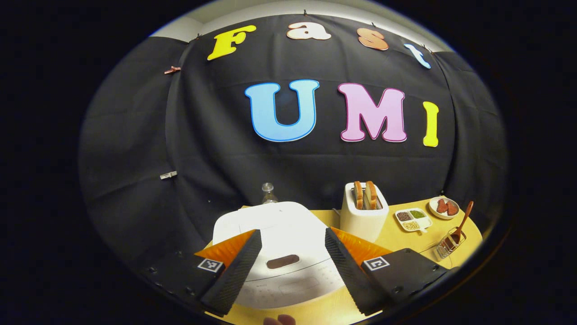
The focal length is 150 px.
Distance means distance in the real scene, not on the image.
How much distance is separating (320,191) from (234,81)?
0.746 meters

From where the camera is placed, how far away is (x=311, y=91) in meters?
0.543

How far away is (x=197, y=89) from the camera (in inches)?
22.37

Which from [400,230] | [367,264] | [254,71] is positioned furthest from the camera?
[254,71]

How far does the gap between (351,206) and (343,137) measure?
358 millimetres

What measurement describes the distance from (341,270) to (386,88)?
2.566 feet

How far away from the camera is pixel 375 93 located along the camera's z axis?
50.3cm

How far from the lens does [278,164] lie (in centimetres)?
65.7

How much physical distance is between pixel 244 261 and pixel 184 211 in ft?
2.852

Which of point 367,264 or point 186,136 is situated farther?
point 186,136

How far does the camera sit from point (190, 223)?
691 millimetres

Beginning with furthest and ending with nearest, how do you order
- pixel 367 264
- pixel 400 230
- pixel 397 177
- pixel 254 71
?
pixel 397 177 → pixel 254 71 → pixel 400 230 → pixel 367 264

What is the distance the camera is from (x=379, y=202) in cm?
35.5

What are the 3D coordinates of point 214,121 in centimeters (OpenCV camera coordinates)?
(-37.1, -24.8, 62.0)

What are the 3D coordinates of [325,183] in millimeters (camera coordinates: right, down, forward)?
(171, 93, 658)

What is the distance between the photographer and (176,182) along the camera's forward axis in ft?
2.121

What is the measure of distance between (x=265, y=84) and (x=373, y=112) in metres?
0.513

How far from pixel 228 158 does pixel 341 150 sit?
0.538 m

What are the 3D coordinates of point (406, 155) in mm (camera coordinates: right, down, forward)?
(607, -59, 563)

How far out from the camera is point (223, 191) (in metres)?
0.736

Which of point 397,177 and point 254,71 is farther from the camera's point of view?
point 397,177

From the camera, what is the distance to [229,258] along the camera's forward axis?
80 mm

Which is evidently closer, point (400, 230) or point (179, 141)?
point (400, 230)
